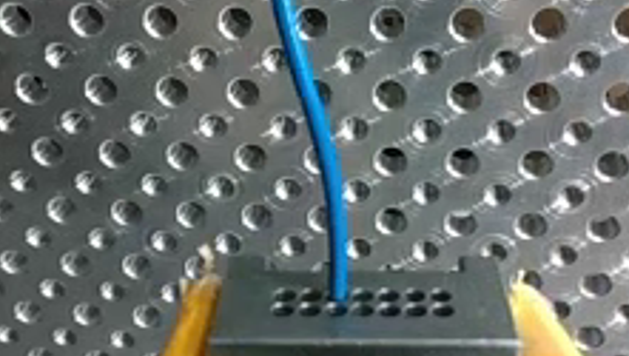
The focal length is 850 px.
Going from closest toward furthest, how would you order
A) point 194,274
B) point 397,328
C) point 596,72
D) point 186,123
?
1. point 397,328
2. point 596,72
3. point 186,123
4. point 194,274

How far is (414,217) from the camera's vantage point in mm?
248

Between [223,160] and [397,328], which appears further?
[223,160]

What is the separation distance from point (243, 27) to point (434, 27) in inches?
2.01

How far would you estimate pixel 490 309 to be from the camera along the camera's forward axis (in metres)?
0.125

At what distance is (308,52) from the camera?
8.95 inches

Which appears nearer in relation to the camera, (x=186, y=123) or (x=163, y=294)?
(x=186, y=123)

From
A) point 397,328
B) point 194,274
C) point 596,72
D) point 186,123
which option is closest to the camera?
point 397,328

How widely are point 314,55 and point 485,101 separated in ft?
0.154

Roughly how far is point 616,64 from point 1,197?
7.26 inches

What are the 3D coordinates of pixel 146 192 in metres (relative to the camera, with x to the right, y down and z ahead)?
(-0.050, 0.004, 0.257)

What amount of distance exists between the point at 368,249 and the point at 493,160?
0.048 metres

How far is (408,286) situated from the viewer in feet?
0.432

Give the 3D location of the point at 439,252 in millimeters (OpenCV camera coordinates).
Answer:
(37, 22, 253)

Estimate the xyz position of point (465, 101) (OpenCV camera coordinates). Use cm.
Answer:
(4.1, -2.1, 23.2)

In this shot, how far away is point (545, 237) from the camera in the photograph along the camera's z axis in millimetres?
245

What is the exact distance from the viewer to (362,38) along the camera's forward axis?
0.223 meters

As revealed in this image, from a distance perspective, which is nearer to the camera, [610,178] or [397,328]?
[397,328]

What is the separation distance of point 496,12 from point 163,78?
9.1 centimetres

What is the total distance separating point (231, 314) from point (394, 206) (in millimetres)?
125

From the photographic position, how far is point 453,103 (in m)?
0.229

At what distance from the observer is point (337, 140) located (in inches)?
9.43

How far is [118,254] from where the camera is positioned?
0.271m
